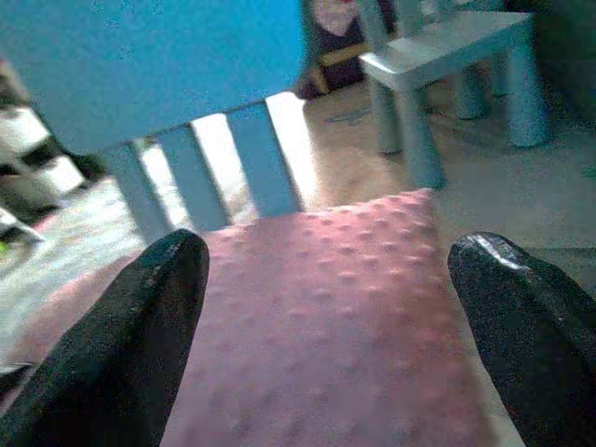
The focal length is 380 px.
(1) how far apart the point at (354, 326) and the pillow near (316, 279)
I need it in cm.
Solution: 5.5cm
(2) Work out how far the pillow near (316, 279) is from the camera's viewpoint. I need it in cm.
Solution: 27.5cm
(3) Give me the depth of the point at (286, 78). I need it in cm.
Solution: 33.0cm
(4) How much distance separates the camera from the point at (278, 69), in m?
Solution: 0.327m
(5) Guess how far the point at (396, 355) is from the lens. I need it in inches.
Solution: 8.0in
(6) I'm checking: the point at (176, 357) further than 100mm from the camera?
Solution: no
